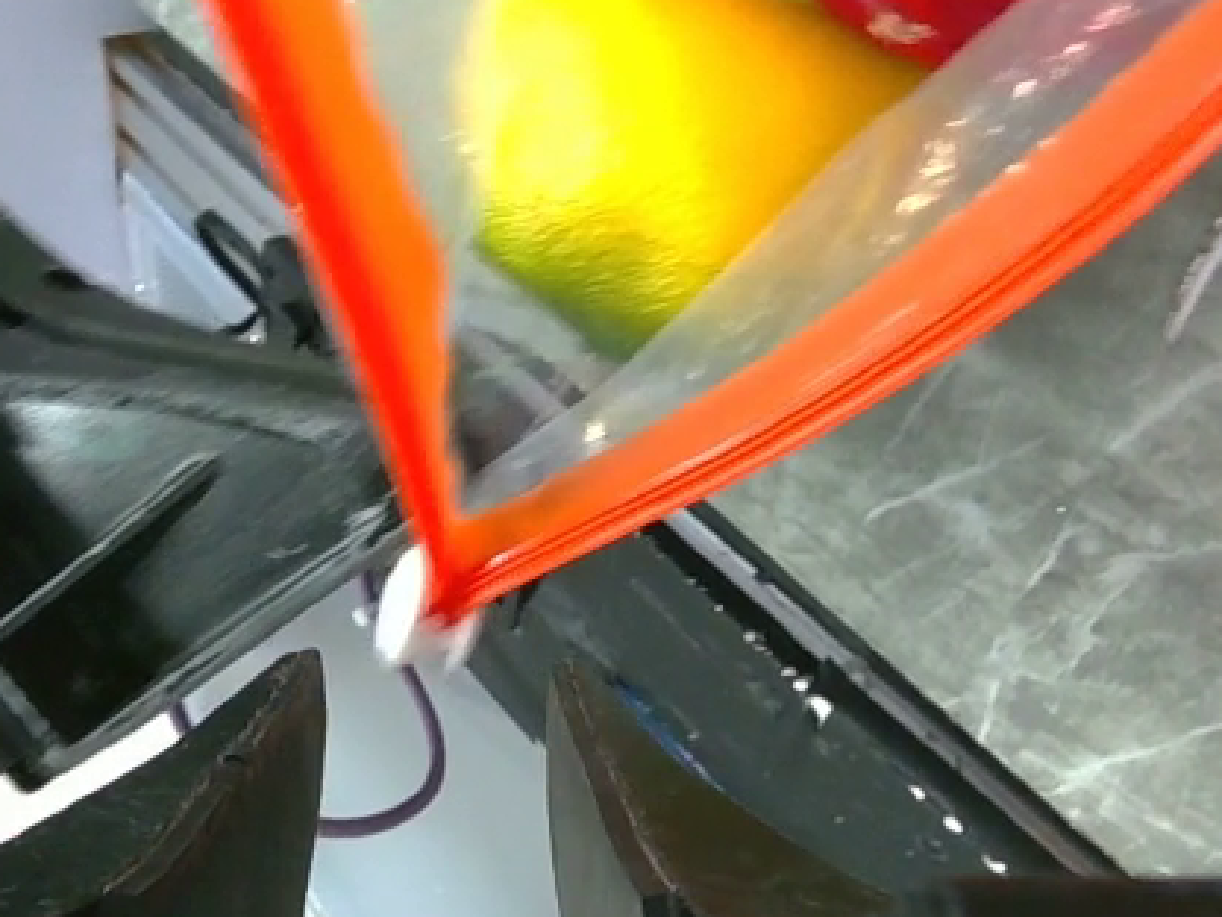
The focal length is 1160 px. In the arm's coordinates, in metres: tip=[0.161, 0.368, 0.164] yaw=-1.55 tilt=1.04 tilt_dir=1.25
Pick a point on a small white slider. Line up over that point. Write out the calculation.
Small white slider: pixel (403, 601)
Going straight down, the gripper lands at: (1124, 405)
Gap right in the picture: about -0.002 m
Gap up in the picture: about 0.012 m (measured in the arm's xy plane; from this camera angle, the point appears below the landing spot)
Picture right, in the arm's axes = (cos(yaw), sin(yaw)) = (cos(-1.55), sin(-1.55)) = (0.021, -1.000)
Picture up, in the arm's axes = (-sin(yaw), cos(yaw)) = (1.000, 0.021)
Move = gap right * picture right + gap up * picture up = -0.002 * (0.021, -1.000) + 0.012 * (1.000, 0.021) = (0.012, 0.002) m
Goal = tip + move = (0.161, 0.368) + (0.012, 0.002) = (0.173, 0.370) m
Length of the move = sqrt(0.012^2 + 0.002^2) = 0.012 m
Lined up before the move (within 0.02 m)? 0.012 < 0.02, so yes
